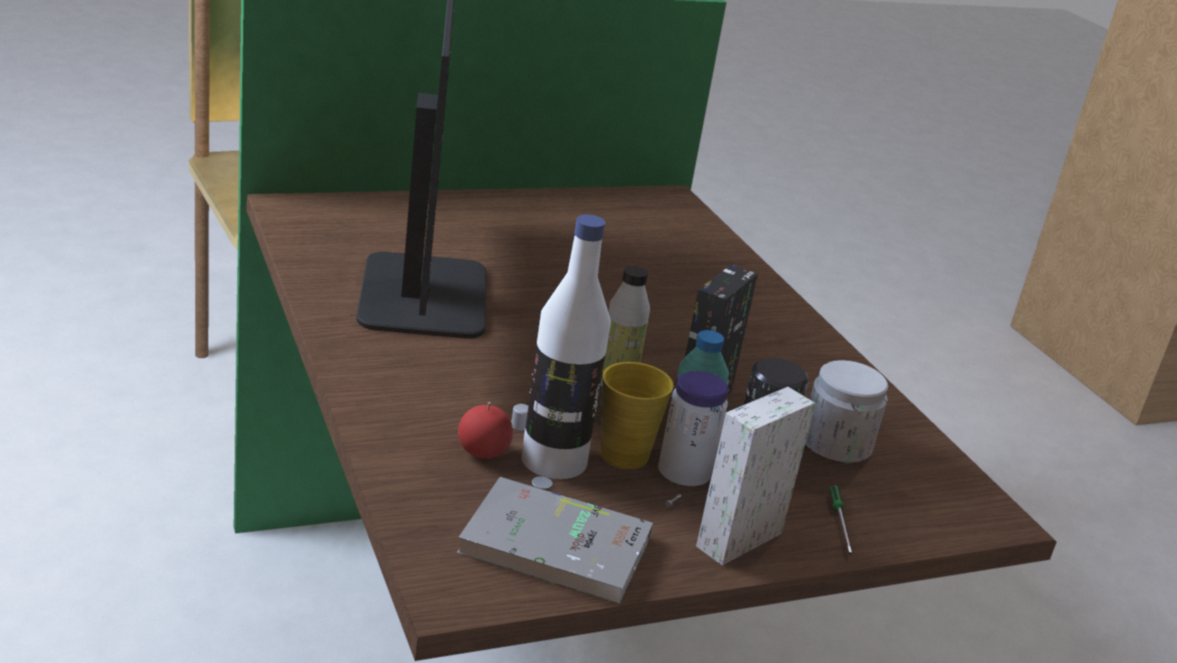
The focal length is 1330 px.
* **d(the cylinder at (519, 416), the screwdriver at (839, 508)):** 1.3 ft
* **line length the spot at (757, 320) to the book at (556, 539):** 2.1 ft
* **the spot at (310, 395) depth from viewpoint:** 7.4 ft
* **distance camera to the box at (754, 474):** 4.4 ft
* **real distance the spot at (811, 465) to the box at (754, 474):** 0.8 ft
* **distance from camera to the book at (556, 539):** 4.5 ft
